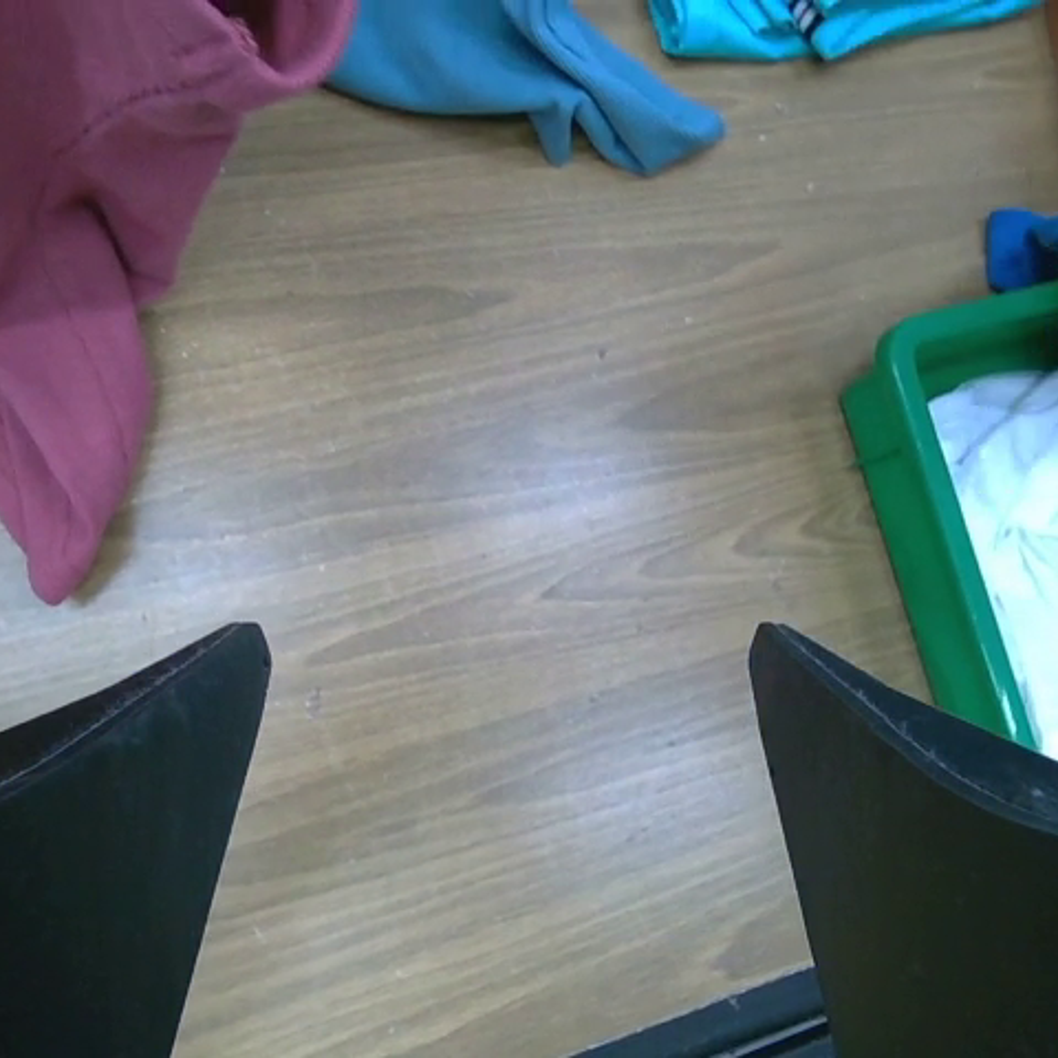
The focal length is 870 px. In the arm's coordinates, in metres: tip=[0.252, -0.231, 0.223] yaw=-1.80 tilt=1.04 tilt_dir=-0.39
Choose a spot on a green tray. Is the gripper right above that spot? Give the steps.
Green tray: pixel (1010, 331)
Where the gripper would land: (398, 660)
Error right in the picture ≈ 0.263 m
Error up in the picture ≈ 0.142 m
Picture right, in the arm's axes = (cos(yaw), sin(yaw)) = (cos(-1.80), sin(-1.80)) = (-0.227, -0.974)
Picture up, in the arm's axes = (-sin(yaw), cos(yaw)) = (0.974, -0.227)
Move = error right × picture right + error up × picture up = 0.263 × (-0.227, -0.974) + 0.142 × (0.974, -0.227) = (0.079, -0.288) m
Target = tip + move = (0.252, -0.231) + (0.079, -0.288) = (0.331, -0.519) m
Length of the move = √(0.079² + (-0.288)²) = 0.299 m
Lined up (within 0.02 m)? 0.299 ≥ 0.02, so no
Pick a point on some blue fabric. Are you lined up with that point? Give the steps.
Blue fabric: pixel (428, 56)
Where the gripper would land: (398, 660)
Error right in the picture ≈ 0.004 m
Error up in the picture ≈ 0.243 m
Picture right, in the arm's axes = (cos(yaw), sin(yaw)) = (cos(-1.80), sin(-1.80)) = (-0.227, -0.974)
Picture up, in the arm's axes = (-sin(yaw), cos(yaw)) = (0.974, -0.227)
Move = error right × picture right + error up × picture up = 0.004 × (-0.227, -0.974) + 0.243 × (0.974, -0.227) = (0.236, -0.059) m
Target = tip + move = (0.252, -0.231) + (0.236, -0.059) = (0.488, -0.290) m
Length of the move = √(0.236² + (-0.059)²) = 0.243 m
Lined up (within 0.02 m)? 0.243 ≥ 0.02, so no
